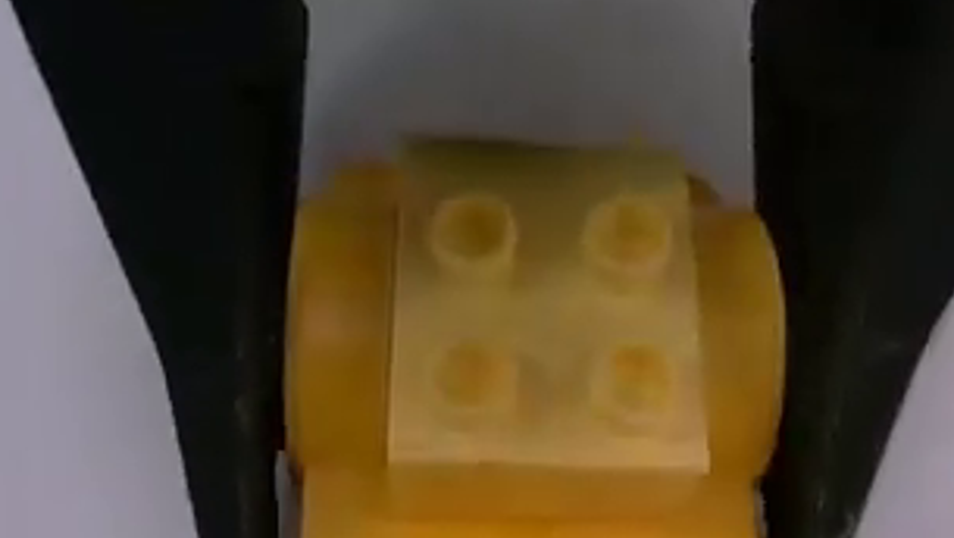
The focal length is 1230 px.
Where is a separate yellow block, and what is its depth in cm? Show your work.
Location: (545, 336)
Opposite edges: (545, 512), (557, 149)
Span in the image = sqrt((557 - 545)^2 + (512 - 149)^2) = 363 px
Physical span: about 3.9 cm
Depth = focal length * physical span / span in the image = 1230 * 3.9 / 363 = 13.2 cm
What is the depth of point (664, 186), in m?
0.13
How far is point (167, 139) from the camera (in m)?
0.11
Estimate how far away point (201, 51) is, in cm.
10.8
